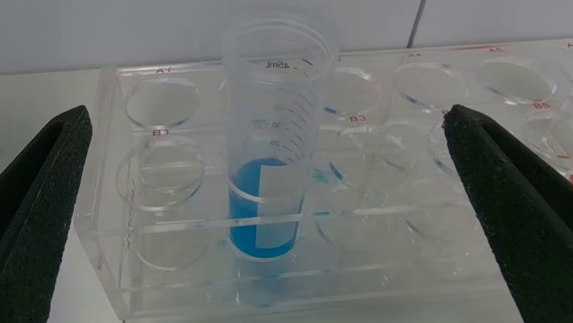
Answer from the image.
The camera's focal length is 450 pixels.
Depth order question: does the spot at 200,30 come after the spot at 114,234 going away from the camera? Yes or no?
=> Yes.
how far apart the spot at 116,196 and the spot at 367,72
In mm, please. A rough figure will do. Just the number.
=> 173
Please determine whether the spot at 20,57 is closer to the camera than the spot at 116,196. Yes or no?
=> No.
